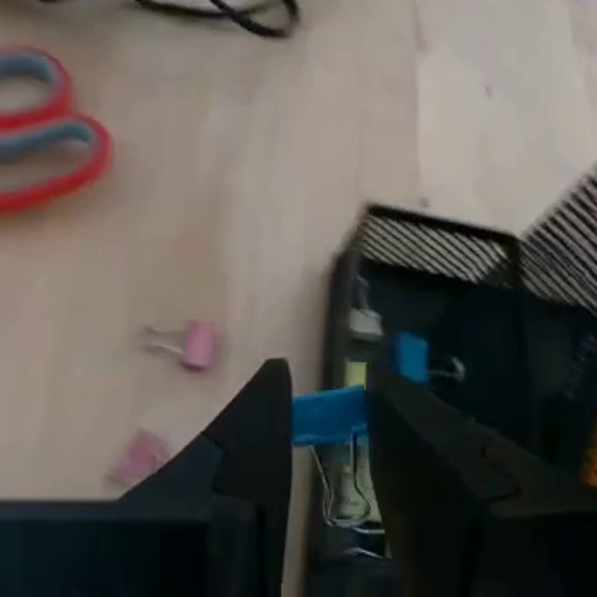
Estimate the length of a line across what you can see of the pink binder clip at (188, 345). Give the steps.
Actual size: about 2.3 cm
Endpoints: (145, 345), (216, 345)
Size in pixels = 216 - 145 = 71 px
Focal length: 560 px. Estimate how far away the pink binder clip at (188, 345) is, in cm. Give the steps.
Depth = focal length * actual size / size in pixels = 560 * 2.3 / 71 = 18.1 cm
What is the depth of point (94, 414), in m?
0.17
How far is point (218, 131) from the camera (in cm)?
22.7
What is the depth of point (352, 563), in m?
0.16
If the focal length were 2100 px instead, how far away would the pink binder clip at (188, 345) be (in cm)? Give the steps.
Depth = focal length * actual size / size in pixels = 2100 * 2.3 / 71 = 68.0 cm
